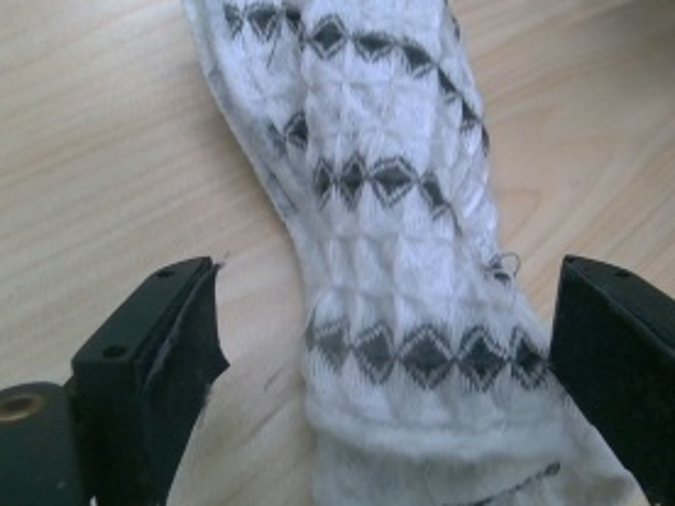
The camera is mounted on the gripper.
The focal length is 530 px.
The spot at 187,111 appears at a camera distance of 16cm.
In this image, the depth of the spot at 69,275 is roughly 13cm.
From the spot at 534,223 to the spot at 536,194 it is 1cm.
The actual distance between the spot at 69,275 and the spot at 11,101 is close to 6cm.
In the real scene, the spot at 654,238 and the spot at 187,111 are separated by 15cm, point to point.
Relative to the camera, the spot at 536,194 sits at a depth of 17cm.
From the viewpoint of this photo, the spot at 534,223 is 16cm away.
Seen from the camera, the spot at 654,238 lies at a depth of 17cm.
